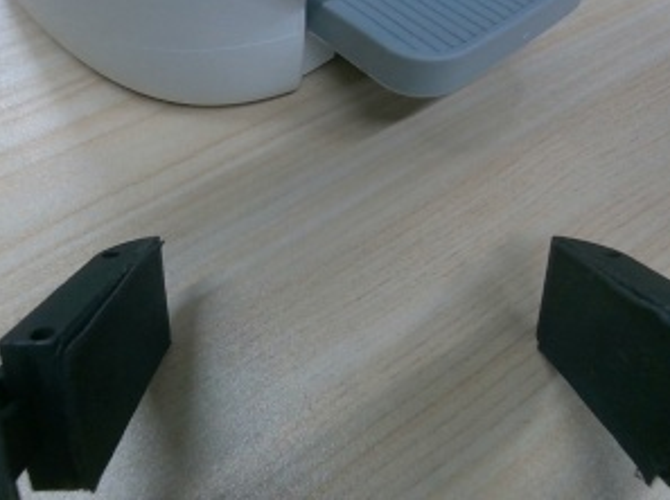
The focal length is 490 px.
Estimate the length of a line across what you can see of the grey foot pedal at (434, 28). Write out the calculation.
Real size ≈ 6.2 cm
Opposite edges: (314, 28), (549, 28)
Apparent size = 549 - 314 = 235 px
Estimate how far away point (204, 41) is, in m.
0.125
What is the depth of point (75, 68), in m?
0.152
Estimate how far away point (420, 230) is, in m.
0.126
